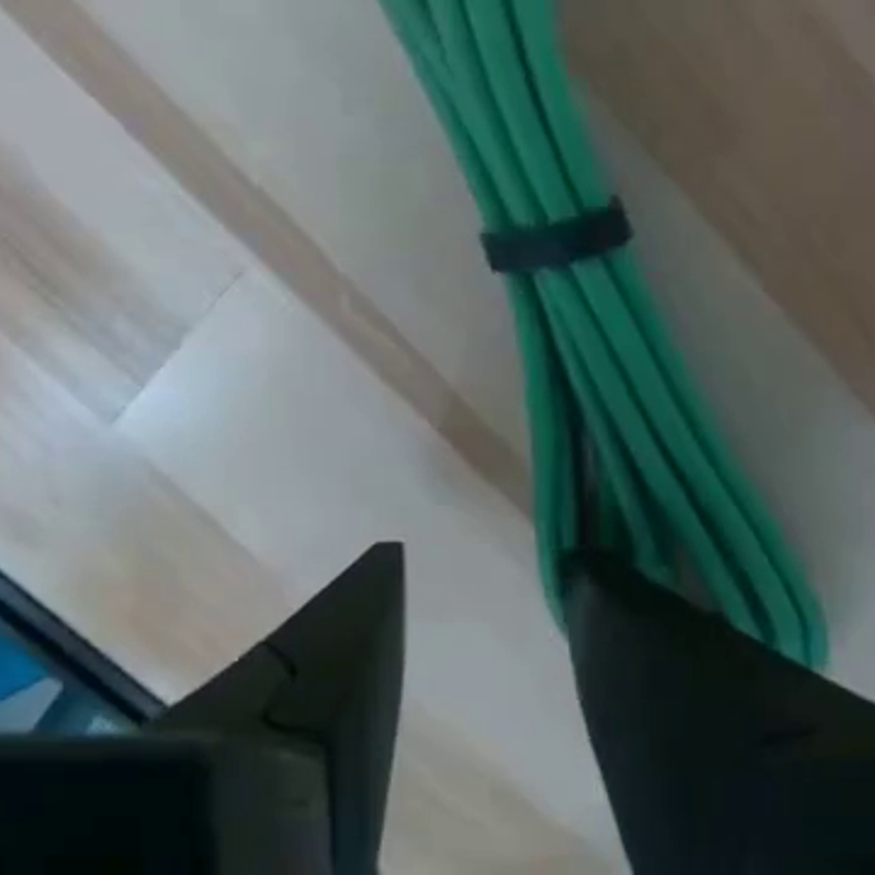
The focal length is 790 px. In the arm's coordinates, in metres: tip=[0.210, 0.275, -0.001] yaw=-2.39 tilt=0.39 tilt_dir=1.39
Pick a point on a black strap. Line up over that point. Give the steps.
Black strap: pixel (555, 239)
Spot straight below the gripper: (504, 543)
Offset right in the picture ≈ 0.004 m
Offset up in the picture ≈ 0.048 m
Picture right, in the arm's axes = (cos(yaw), sin(yaw)) = (cos(-2.39), sin(-2.39)) = (-0.731, -0.683)
Picture up, in the arm's axes = (-sin(yaw), cos(yaw)) = (0.683, -0.731)
Move = offset right * picture right + offset up * picture up = 0.004 * (-0.731, -0.683) + 0.048 * (0.683, -0.731) = (0.030, -0.038) m
Goal = tip + move = (0.210, 0.275) + (0.030, -0.038) = (0.240, 0.237) m
Distance to move = sqrt(0.030^2 + (-0.038)^2) = 0.048 m
Lined up to begin with (within 0.02 m)? 0.048 >= 0.02, so no
